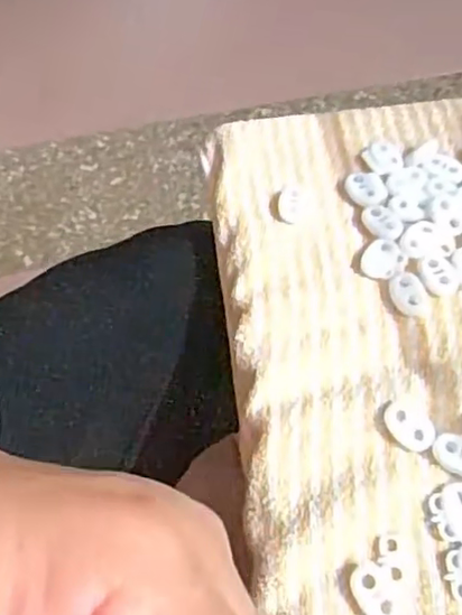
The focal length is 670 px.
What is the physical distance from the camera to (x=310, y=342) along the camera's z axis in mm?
307

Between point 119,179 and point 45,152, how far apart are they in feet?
0.422

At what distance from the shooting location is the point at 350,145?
1.214ft

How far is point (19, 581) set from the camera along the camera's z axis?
10.3 centimetres

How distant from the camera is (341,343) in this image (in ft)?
1.010

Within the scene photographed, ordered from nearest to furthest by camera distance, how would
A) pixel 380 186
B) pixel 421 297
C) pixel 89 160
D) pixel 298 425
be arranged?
pixel 298 425 < pixel 421 297 < pixel 380 186 < pixel 89 160

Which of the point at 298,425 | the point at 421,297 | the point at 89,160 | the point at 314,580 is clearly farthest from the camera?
the point at 89,160

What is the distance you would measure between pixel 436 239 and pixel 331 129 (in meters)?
0.093

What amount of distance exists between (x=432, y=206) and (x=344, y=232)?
45mm

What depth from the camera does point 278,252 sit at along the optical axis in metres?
0.334

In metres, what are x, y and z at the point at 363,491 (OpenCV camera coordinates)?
(0.052, 0.072, 0.271)

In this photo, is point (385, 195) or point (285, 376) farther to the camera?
point (385, 195)

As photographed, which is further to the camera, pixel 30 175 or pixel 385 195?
pixel 30 175

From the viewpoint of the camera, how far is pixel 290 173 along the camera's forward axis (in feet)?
1.183

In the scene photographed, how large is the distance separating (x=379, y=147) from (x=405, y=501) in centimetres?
18.8

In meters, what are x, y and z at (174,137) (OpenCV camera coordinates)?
(-0.088, -0.266, 1.034)

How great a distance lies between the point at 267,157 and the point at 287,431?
6.23 inches

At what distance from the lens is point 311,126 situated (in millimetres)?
379

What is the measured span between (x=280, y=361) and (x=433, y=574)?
0.103m

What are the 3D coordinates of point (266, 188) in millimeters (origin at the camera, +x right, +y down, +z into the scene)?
(19, -64, 356)

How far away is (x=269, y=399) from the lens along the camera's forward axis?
0.966ft

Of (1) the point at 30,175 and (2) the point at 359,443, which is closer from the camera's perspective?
(2) the point at 359,443

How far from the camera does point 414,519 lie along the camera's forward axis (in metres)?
0.268
